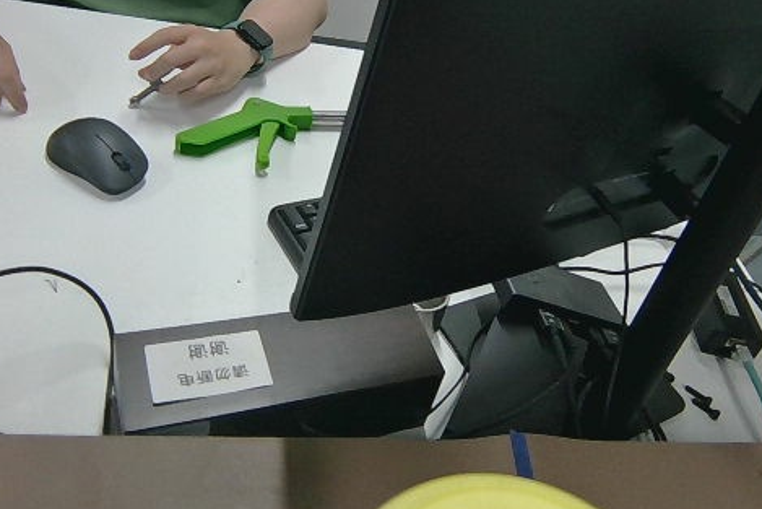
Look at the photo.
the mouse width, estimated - 6 cm.
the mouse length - 10 cm.
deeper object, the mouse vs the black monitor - The mouse.
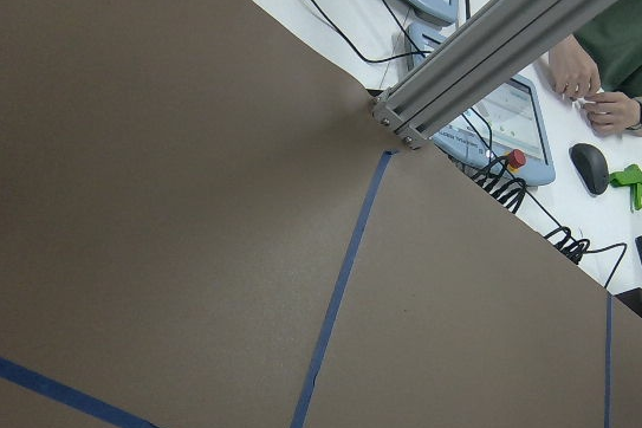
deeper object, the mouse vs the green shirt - The green shirt.
